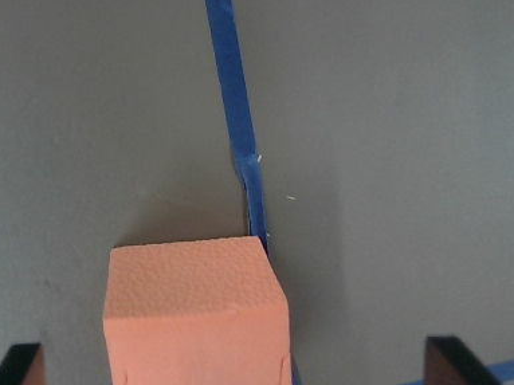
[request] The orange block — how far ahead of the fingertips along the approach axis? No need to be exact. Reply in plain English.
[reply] About 3 centimetres.
